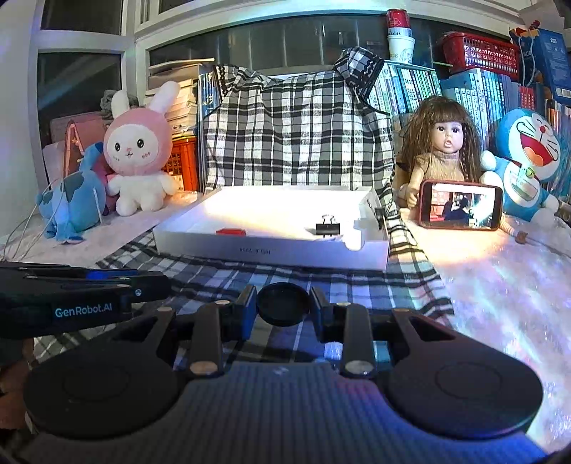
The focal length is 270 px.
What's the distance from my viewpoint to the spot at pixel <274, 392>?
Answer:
4.8cm
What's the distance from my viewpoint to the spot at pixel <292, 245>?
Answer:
29.1cm
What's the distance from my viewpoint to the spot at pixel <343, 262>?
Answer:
28.5cm
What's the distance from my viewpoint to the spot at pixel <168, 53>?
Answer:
77.4cm
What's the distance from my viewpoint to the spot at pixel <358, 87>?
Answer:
44.5cm
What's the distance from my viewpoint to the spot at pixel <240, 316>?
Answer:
9.7cm
